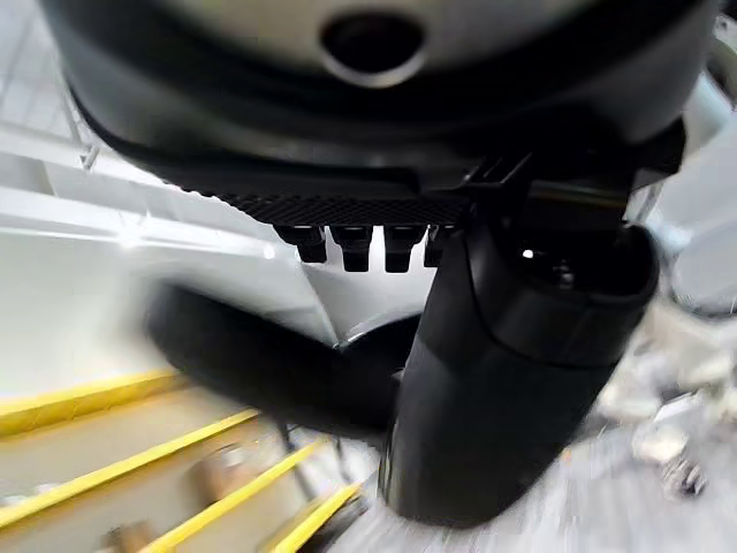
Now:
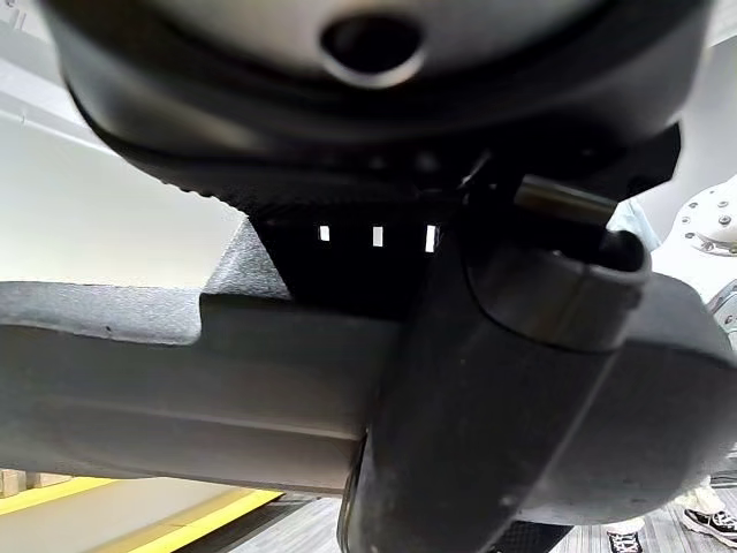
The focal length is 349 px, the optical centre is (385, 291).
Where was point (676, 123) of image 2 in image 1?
on the gripper
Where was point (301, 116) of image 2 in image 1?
on the gripper
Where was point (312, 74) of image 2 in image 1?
on the gripper
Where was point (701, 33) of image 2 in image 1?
on the gripper
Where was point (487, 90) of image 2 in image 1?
on the gripper
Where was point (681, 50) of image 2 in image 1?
on the gripper
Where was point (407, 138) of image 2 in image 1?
on the gripper
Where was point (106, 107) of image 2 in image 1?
on the gripper
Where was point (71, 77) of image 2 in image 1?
on the gripper
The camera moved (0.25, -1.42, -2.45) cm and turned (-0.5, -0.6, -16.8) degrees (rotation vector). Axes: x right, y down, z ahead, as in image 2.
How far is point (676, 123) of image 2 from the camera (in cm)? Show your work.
Match in image 1: it moves with the camera, so can't triangulate
Estimated depth ≈ 6.8 cm
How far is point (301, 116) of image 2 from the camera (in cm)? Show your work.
Match in image 1: it moves with the camera, so can't triangulate
Estimated depth ≈ 6.0 cm
